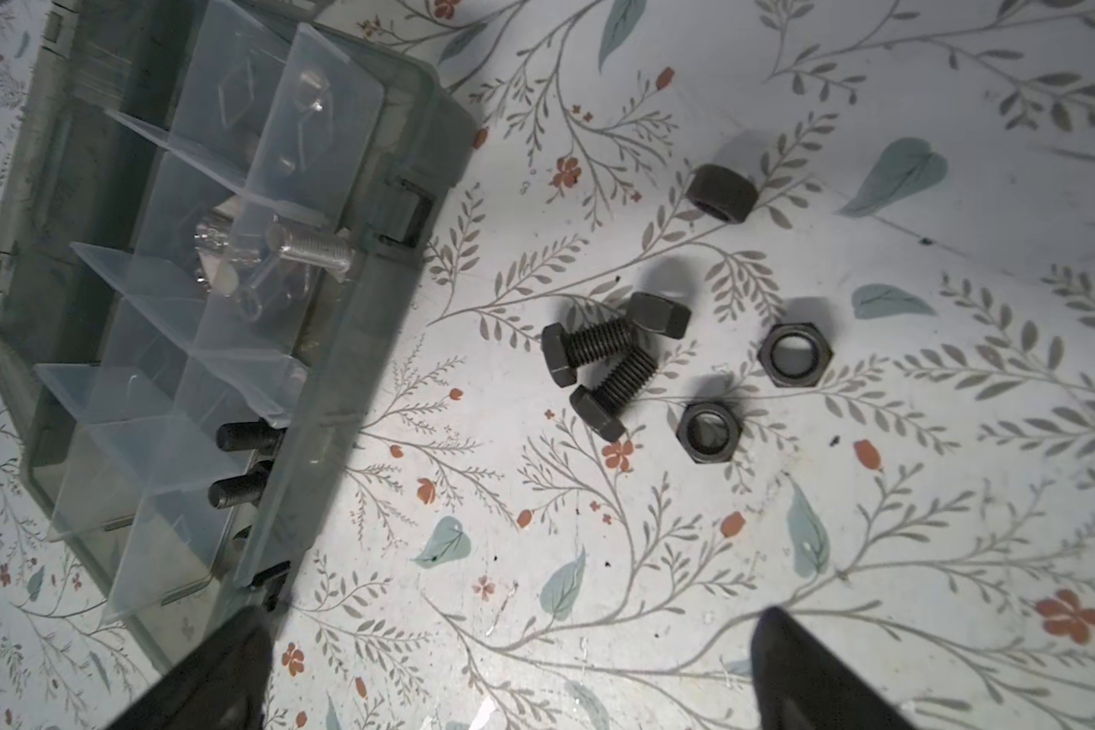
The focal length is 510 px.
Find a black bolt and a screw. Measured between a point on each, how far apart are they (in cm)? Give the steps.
Black bolt: at (572, 349), depth ≈ 20.6 cm
Screw: at (597, 403), depth ≈ 19.5 cm
Gap in the image plane ≈ 2.1 cm
Depth gap = 20.6 - 19.5 = 1.1 cm
Distance = √(gap in the image plane² + depth gap²) = √(2.1² + 1.1²) = 2.4 cm
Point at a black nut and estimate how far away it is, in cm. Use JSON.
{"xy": [795, 352], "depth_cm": 18.2}
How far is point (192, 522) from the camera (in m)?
0.279
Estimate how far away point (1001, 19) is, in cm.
16.1
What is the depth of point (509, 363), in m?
0.232
